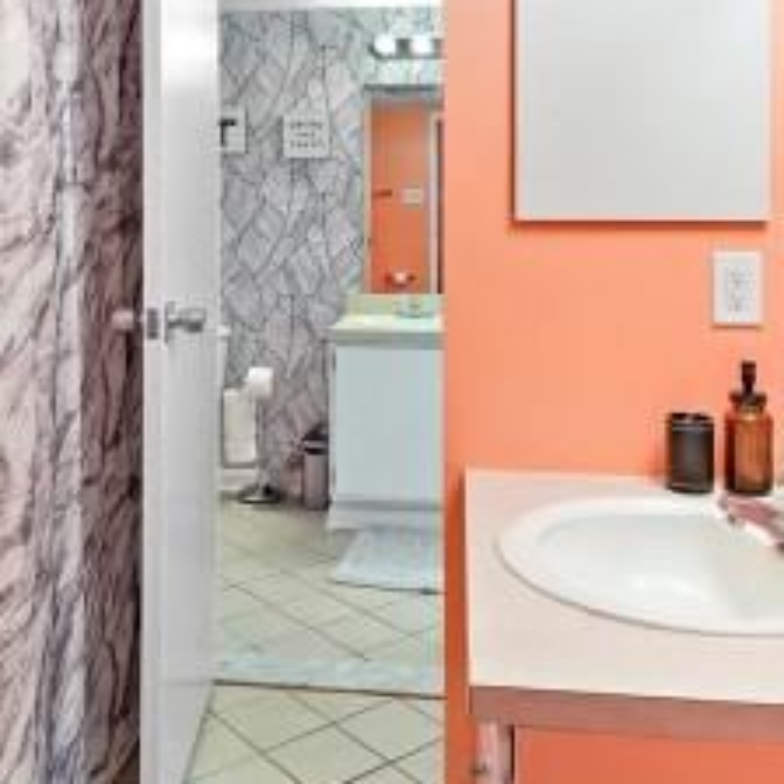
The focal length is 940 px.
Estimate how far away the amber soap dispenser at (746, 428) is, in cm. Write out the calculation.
Endpoints: (749, 359), (748, 495)
Actual size ≈ 20.0 cm
Apparent size = √((749 - 748)² + (495 - 359)²) = 136 px
Distance from the camera = focal length · actual size / apparent size = 940 · 20.0 / 136 = 138.2 cm
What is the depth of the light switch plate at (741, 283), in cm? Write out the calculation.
Endpoints: (737, 249), (737, 327)
Actual size ≈ 12.2 cm
Apparent size = 327 - 249 = 78 px
Distance from the camera = focal length · actual size / apparent size = 940 · 12.2 / 78 = 147.0 cm
